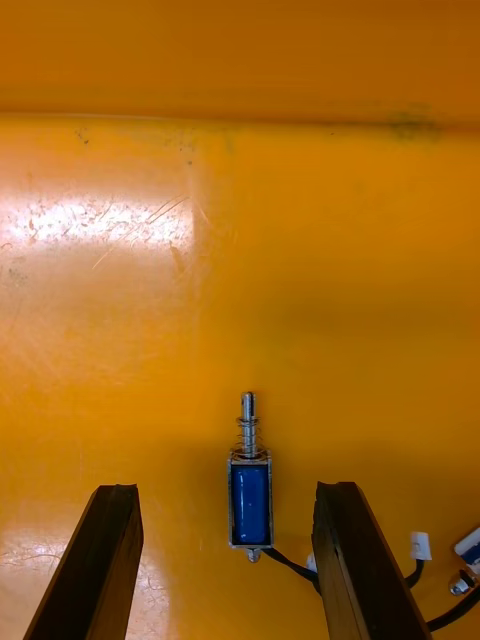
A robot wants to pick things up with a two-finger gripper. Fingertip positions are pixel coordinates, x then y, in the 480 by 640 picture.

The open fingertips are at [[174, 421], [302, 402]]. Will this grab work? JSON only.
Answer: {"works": false, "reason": "slips"}

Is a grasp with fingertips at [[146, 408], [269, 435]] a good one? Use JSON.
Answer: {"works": false, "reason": "slips"}

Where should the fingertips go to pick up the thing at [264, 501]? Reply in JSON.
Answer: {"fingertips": [[199, 479], [301, 475]]}

